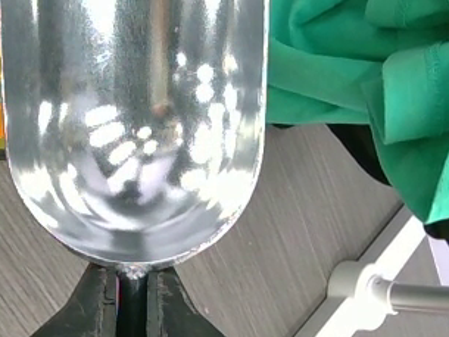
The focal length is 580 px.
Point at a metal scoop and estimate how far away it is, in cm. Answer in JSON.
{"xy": [134, 49], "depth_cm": 12.3}
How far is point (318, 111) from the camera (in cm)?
30.3
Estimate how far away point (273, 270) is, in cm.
43.0
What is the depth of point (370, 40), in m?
0.284
